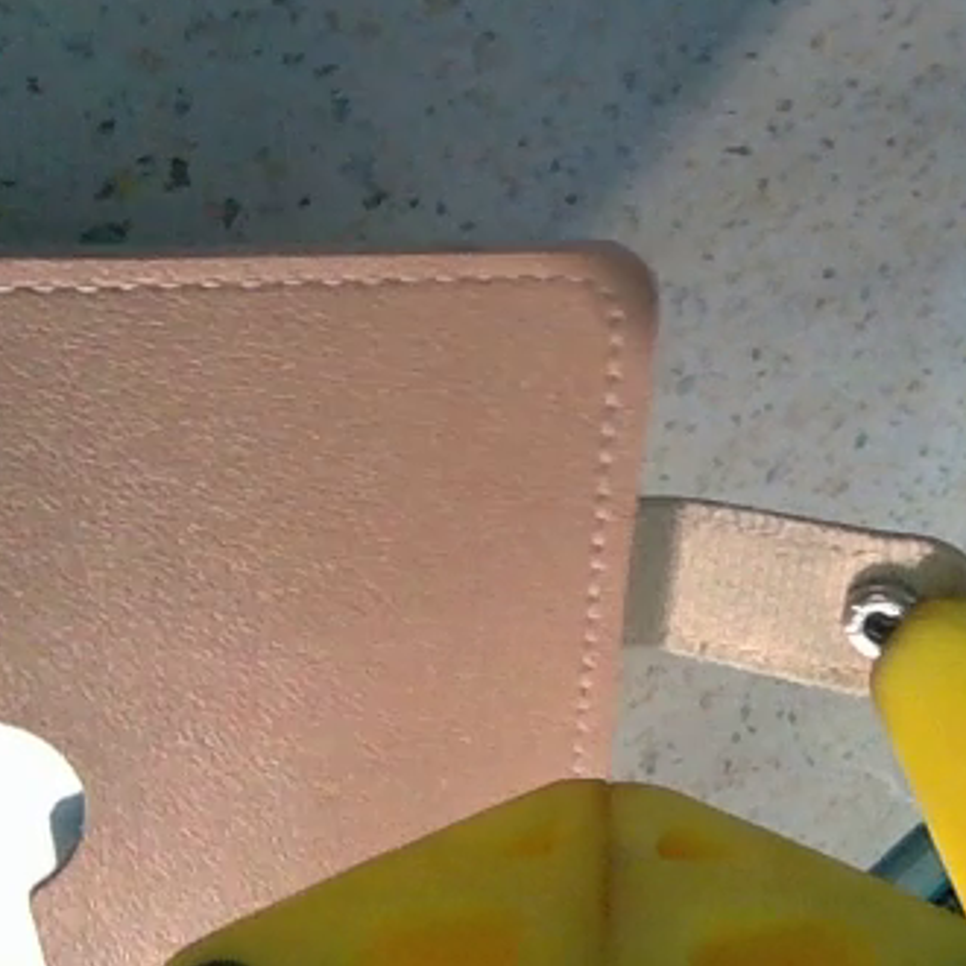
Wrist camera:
The lateral move that lines the hand up with the card holder @ x=267, y=575 is 3 centimeters left.
